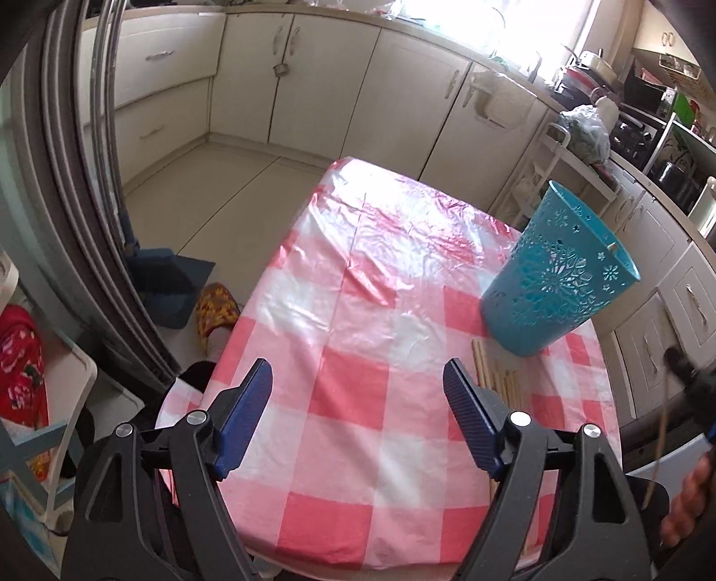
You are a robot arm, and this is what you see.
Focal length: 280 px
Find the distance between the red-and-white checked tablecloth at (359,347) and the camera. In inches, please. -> 9 in
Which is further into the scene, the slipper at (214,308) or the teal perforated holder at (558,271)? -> The slipper
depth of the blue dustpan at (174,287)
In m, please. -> 0.49 m
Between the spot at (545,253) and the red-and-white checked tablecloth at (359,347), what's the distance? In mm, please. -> 183 mm
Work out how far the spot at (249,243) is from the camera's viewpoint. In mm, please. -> 849 mm
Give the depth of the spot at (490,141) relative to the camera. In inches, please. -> 37 in
